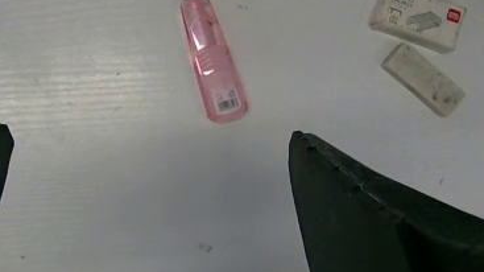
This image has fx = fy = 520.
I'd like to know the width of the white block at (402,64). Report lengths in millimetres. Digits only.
22
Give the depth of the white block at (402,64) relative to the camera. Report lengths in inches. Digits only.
13.4
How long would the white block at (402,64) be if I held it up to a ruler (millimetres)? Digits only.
55
